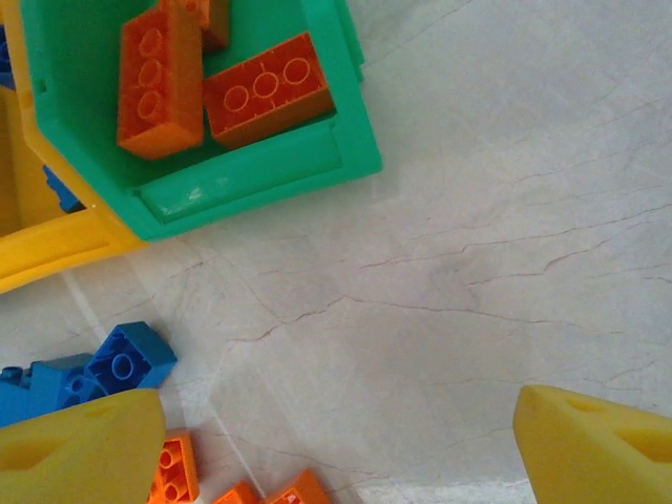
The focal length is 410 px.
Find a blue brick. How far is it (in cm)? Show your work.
Position in the image: (133, 359)
Edge pixels: (105, 341), (158, 385)
Size in pixels = sqrt((158 - 105)^2 + (385 - 341)^2) = 69 px
True size: about 3.6 cm
Depth = focal length * true size / size in pixels = 410 * 3.6 / 69 = 21.4 cm
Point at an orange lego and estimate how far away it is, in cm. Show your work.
Position in the image: (160, 125)
Edge pixels: (120, 79), (202, 79)
Size in pixels = 202 - 120 = 82 px
True size: about 3.6 cm
Depth = focal length * true size / size in pixels = 410 * 3.6 / 82 = 18.0 cm
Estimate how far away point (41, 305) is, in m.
0.258
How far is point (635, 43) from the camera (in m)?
0.173
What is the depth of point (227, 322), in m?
0.220
